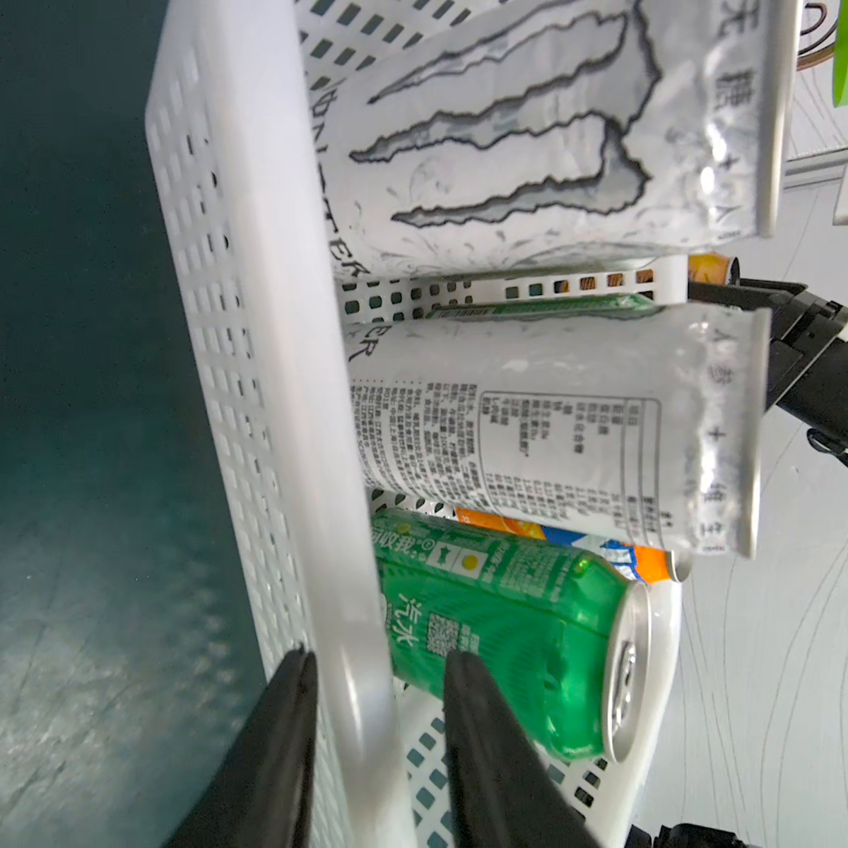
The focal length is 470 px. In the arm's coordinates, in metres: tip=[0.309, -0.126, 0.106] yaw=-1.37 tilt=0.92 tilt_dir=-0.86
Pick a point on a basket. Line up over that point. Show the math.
Basket: at (246, 57)
Spot straight below the gripper: (169, 560)
Gap right in the image ~ -0.034 m, after correcting for the viewing angle (in raw pixels, the point is right of the landing spot)
Gap up in the image ~ 0.093 m
Image right, in the arm's axes = (cos(yaw), sin(yaw)) = (cos(-1.37), sin(-1.37)) = (0.199, -0.980)
Image up, in the arm's axes = (-sin(yaw), cos(yaw)) = (0.980, 0.199)
Move = gap right * image right + gap up * image up = -0.034 * (0.199, -0.980) + 0.093 * (0.980, 0.199) = (0.084, 0.052) m
Goal = tip + move = (0.309, -0.126) + (0.084, 0.052) = (0.393, -0.074) m
Distance to move = sqrt(0.084**2 + 0.052**2) = 0.099 m
Lined up before the move (within 0.02 m)? 0.099 >= 0.02, so no
